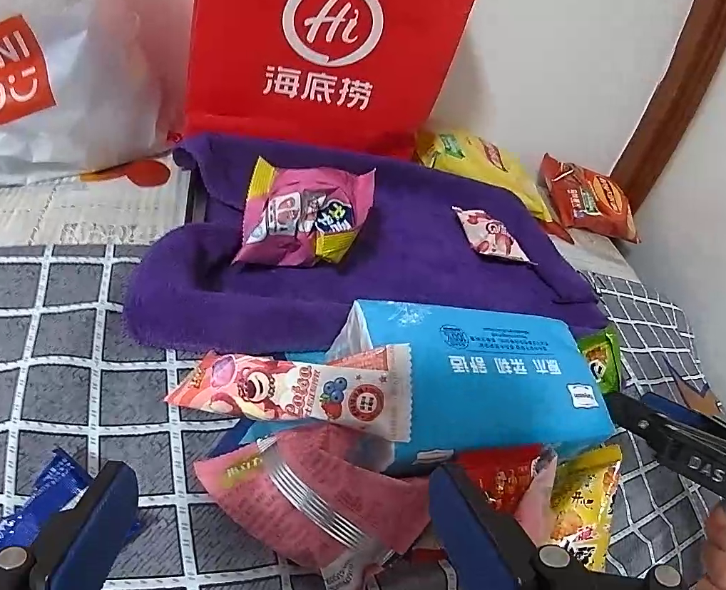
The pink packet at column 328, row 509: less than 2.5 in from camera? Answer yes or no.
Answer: no
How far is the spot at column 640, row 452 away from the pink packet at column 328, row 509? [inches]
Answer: 11.5 in
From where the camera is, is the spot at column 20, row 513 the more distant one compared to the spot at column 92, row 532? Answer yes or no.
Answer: yes
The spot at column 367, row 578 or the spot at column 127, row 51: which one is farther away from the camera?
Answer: the spot at column 127, row 51
